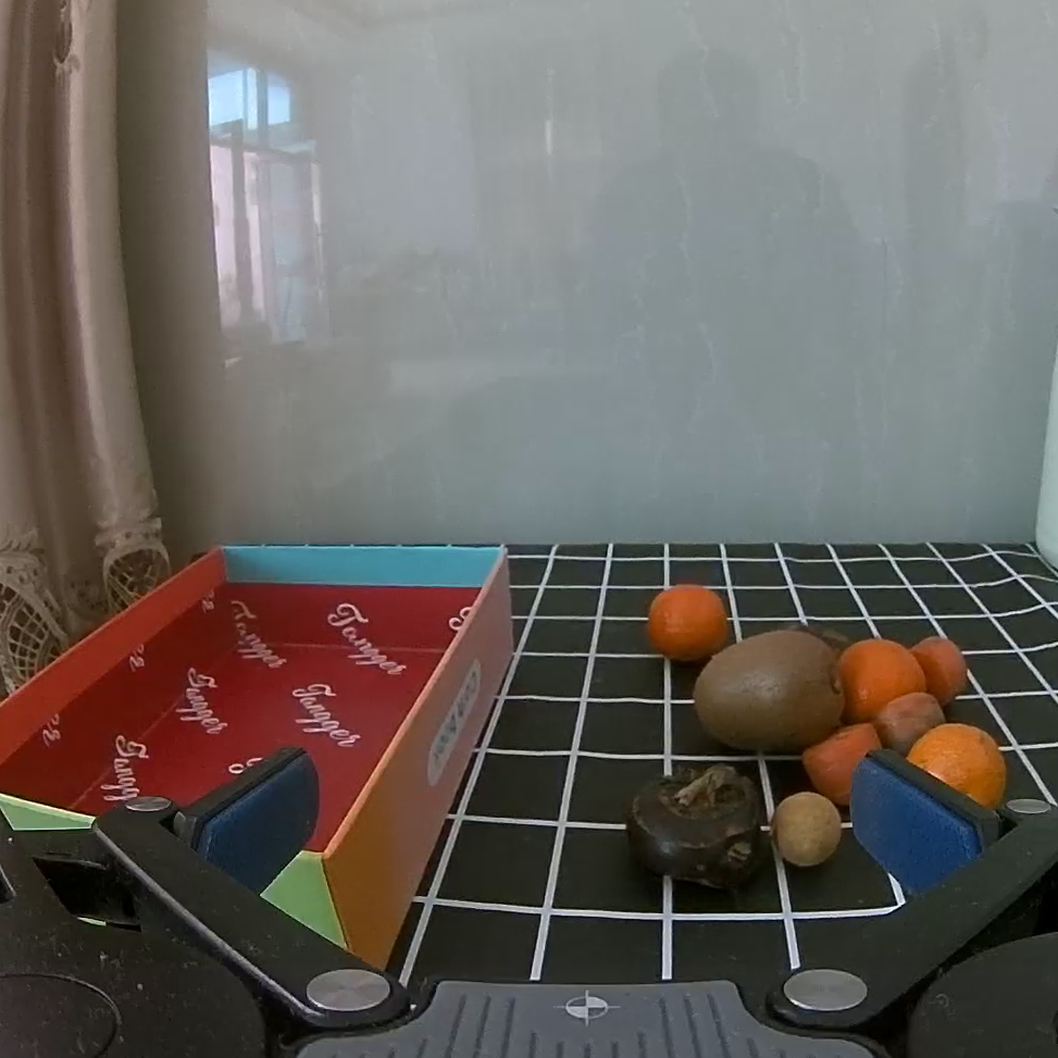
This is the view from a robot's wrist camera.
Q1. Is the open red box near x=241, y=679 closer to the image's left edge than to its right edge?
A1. yes

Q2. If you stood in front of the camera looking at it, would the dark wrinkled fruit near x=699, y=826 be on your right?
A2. no

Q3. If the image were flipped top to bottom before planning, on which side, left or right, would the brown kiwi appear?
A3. right

